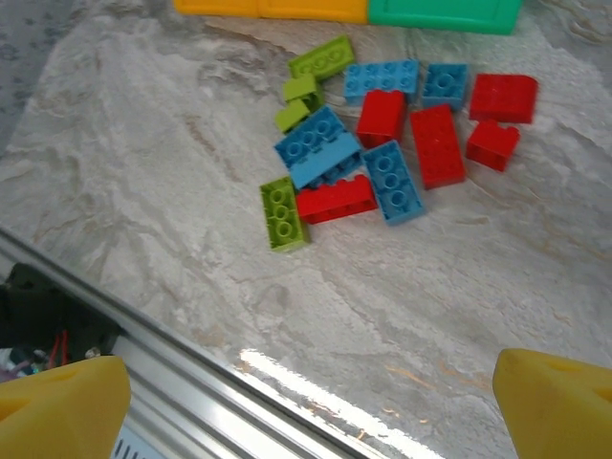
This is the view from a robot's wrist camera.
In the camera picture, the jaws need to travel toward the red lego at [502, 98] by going up.
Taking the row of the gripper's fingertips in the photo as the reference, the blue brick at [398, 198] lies above it.
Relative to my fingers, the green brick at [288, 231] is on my left.
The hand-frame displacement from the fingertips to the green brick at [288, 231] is 1.7 cm to the left, 7.3 cm down and 23.5 cm forward.
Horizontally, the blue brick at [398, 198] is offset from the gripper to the right.
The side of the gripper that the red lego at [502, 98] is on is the right.
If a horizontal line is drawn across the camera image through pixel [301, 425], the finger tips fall above it.
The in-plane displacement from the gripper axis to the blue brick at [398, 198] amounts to 7.4 cm to the right and 3.5 cm down.
